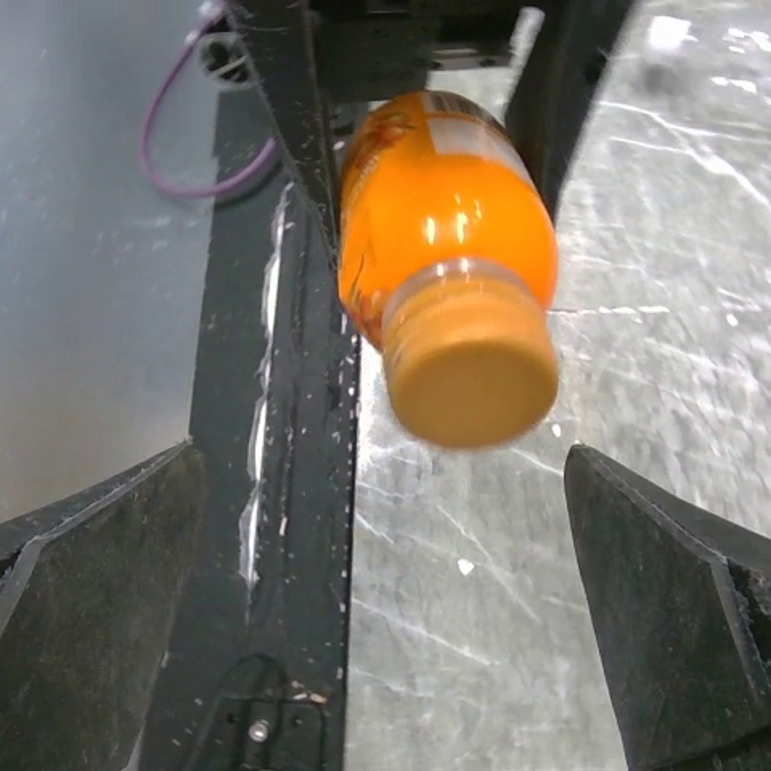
To line up with the cap at (469,360), the gripper should sidestep right.
The gripper backs away from the small orange bottle by moving to the left.
